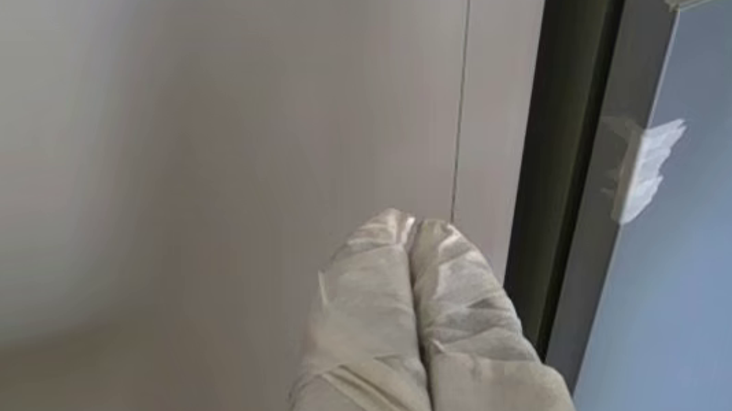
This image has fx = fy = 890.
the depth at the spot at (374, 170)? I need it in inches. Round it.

26 in

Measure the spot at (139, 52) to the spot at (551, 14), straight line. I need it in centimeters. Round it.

34 cm

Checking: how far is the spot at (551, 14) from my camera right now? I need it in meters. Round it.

0.70 m

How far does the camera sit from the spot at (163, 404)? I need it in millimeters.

690 mm

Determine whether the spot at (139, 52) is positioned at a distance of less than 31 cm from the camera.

no

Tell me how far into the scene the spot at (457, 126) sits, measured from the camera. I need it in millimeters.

681 mm

